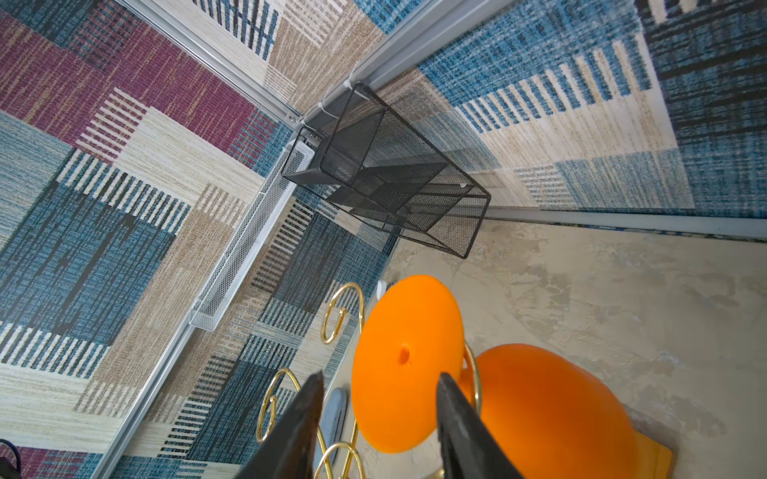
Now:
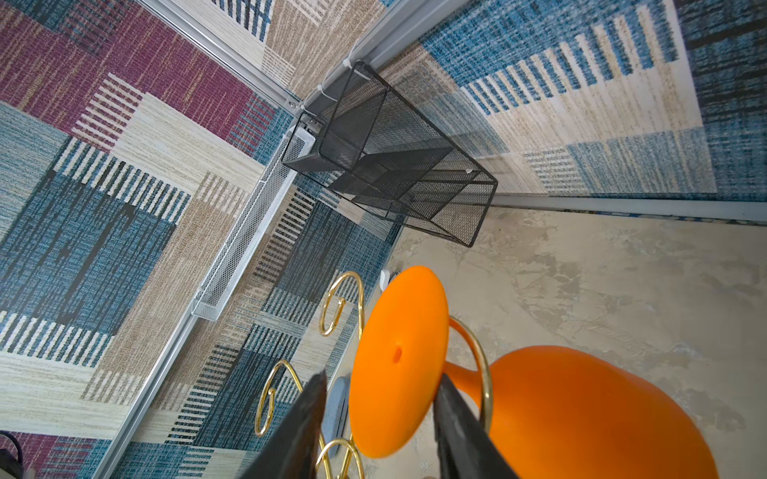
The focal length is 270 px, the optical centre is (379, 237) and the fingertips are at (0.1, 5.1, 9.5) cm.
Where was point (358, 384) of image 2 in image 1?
[362, 385]
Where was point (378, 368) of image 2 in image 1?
[383, 369]
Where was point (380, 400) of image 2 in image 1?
[382, 402]
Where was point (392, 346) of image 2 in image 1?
[398, 348]
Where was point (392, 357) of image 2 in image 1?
[398, 359]
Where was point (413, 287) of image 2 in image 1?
[418, 292]
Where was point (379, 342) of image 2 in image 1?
[384, 344]
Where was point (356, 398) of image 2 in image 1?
[360, 399]
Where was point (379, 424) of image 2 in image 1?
[382, 423]
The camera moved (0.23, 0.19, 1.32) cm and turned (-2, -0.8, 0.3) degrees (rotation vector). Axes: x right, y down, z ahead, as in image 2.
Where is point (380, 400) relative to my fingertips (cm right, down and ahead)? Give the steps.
In image 1: (382, 402)
Lens distortion: small, but non-square pixels can throw off triangulation
Estimated depth ≈ 11.2 cm
Right of the camera ≈ 0.0 cm
Down from the camera ≈ 6.3 cm
From the fingertips = (right, down, depth) − fingertips = (0.0, 6.3, 11.2) − (0.1, 5.1, 9.5) = (-0.1, 1.2, 1.7) cm
Between the fingers? no
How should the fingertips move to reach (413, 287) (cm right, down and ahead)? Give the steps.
In image 1: (418, 292)
Lens distortion: small
Corrected for the turn = (418, 292) rotated by (2, 0.8, -0.3) degrees = (422, 282)
Parallax in x = 422 − 413 = 9 px, too small to triangulate
Estimated depth ≈ 12.6 cm
Right of the camera = (x − centre x) × depth ÷ focal length = (413 − 379) × 12.6 ÷ 270 = 1.6 cm
Down from the camera = (y − centre y) × depth ÷ focal length = (287 − 237) × 12.6 ÷ 270 = 2.3 cm
From the fingertips = (right, down, depth) − fingertips = (1.6, 2.3, 12.6) − (0.1, 5.1, 9.5) = (1.5, -2.8, 3.1) cm
Between the fingers? no
